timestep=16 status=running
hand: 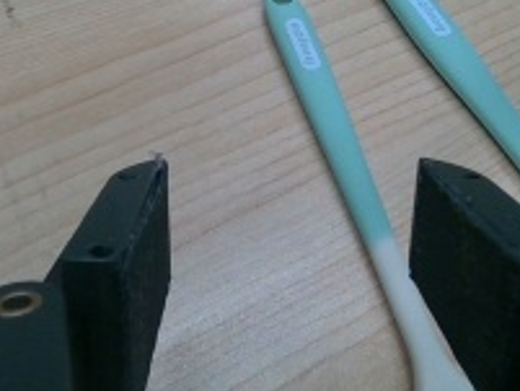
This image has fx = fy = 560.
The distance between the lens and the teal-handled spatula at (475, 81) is 19.8 cm.
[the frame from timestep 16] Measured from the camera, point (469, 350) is 8.7 cm away.
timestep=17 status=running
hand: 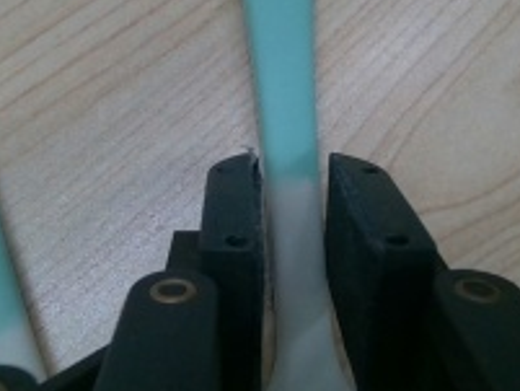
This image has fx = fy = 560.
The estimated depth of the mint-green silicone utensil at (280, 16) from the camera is 11.1 cm.
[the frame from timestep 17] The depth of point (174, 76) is 12.1 cm.
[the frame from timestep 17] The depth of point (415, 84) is 12.3 cm.
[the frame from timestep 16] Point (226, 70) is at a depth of 19.9 cm.
